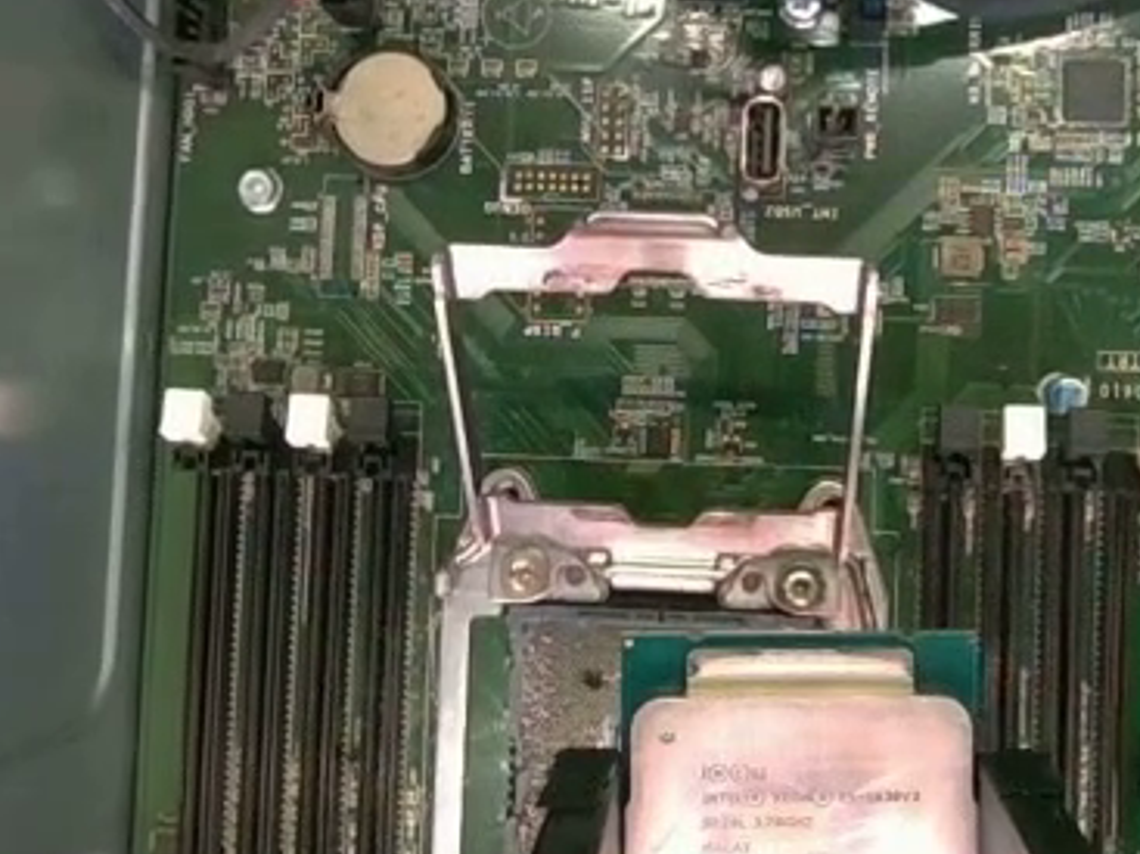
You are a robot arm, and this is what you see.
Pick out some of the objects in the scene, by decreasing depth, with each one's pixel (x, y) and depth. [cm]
- black memory slot: [939, 510]; 20.8 cm
- black memory slot: [995, 610]; 20.7 cm
- black memory slot: [1048, 563]; 20.6 cm
- black memory slot: [1020, 482]; 20.2 cm

